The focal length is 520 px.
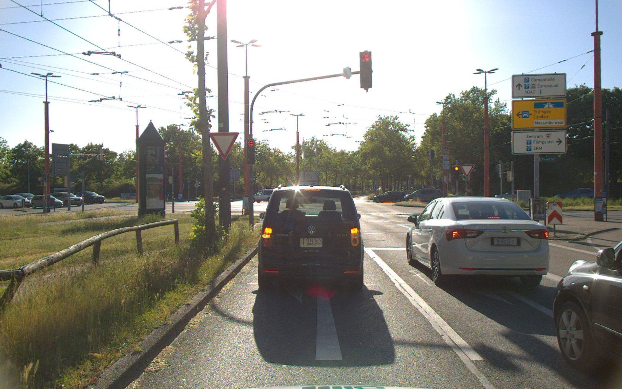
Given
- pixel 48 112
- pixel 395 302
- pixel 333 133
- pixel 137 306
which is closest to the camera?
pixel 137 306

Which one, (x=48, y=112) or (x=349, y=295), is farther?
(x=48, y=112)

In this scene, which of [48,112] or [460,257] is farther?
[48,112]

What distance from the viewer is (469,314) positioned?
685cm

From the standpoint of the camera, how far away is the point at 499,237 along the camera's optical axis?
819cm

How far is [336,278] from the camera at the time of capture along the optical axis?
827cm

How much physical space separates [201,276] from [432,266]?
13.4ft

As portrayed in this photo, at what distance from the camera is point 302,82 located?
17.7 m

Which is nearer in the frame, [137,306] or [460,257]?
[137,306]

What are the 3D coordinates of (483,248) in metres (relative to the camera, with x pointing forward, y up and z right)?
(8.23, -0.86, 2.63)

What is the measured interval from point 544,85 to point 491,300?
17.3 metres

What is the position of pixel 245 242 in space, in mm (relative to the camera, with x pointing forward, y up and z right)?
(13468, -1268, -1809)

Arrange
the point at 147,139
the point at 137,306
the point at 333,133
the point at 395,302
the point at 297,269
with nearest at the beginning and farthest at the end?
the point at 137,306, the point at 395,302, the point at 297,269, the point at 147,139, the point at 333,133

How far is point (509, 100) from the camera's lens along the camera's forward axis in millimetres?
22549

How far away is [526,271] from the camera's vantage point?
8.08m

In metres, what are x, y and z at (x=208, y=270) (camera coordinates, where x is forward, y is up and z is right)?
(9.01, -1.30, -1.85)

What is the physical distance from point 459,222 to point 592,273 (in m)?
3.81

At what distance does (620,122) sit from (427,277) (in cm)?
6211

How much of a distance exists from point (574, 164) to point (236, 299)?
68065 mm

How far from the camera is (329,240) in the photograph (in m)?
8.07

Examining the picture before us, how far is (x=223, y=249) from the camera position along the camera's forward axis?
1209cm

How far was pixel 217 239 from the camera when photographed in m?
12.5

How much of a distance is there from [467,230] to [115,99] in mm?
17492
